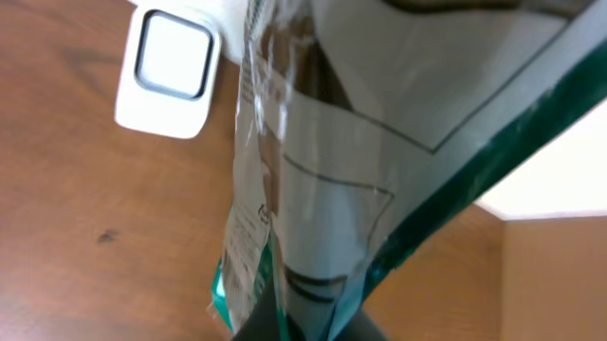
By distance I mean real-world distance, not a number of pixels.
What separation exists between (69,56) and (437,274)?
2.177 ft

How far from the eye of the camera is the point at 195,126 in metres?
0.340

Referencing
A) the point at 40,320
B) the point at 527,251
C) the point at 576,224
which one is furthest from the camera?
the point at 527,251

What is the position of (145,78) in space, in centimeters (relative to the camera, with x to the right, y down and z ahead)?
(-15.8, -9.3, 31.1)

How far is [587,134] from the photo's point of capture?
0.385 meters

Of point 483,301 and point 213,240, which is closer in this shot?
point 213,240

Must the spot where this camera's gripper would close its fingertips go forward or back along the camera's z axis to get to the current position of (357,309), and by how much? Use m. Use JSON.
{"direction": "back", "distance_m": 0.033}

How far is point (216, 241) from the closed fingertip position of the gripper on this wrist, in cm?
31.7

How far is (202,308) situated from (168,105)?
23.8 centimetres

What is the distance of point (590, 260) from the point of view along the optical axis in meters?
0.582

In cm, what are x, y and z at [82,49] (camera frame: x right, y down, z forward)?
(-25.1, -13.8, 35.0)

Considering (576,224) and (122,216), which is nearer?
(122,216)

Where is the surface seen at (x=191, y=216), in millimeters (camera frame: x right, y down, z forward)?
(-135, 58, 378)

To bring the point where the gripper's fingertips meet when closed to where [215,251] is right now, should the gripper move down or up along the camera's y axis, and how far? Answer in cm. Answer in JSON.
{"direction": "down", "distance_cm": 6.8}

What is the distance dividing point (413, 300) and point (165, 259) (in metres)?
0.421

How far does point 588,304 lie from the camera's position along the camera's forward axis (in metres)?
0.560

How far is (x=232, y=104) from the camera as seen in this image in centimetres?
43.2

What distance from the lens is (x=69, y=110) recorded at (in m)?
0.334

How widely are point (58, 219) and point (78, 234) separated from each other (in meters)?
0.024

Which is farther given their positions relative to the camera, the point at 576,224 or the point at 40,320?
the point at 576,224

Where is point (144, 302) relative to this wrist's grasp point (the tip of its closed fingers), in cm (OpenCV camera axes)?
(-17.2, 11.3, 24.2)

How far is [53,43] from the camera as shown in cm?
33.7

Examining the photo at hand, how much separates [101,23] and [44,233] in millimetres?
248

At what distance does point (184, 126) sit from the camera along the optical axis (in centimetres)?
33.2

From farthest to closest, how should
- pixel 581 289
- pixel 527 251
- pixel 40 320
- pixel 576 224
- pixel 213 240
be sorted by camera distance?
pixel 527 251
pixel 576 224
pixel 581 289
pixel 213 240
pixel 40 320

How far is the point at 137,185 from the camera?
35.4cm

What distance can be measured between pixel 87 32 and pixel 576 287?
2.935ft
